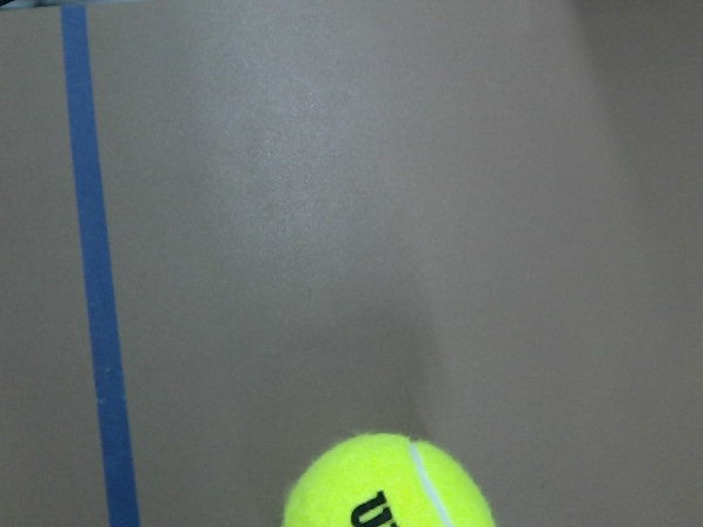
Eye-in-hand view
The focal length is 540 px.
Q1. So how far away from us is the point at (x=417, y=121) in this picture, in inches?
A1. Around 9.2 in.

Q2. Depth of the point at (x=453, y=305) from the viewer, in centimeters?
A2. Around 21.7 cm.

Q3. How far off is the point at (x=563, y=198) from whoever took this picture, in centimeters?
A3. Around 23.6 cm.

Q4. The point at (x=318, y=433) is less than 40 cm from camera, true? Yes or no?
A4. Yes.

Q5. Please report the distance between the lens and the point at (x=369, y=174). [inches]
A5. Around 8.9 in.

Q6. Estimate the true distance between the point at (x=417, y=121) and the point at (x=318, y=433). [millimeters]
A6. Around 135 mm.

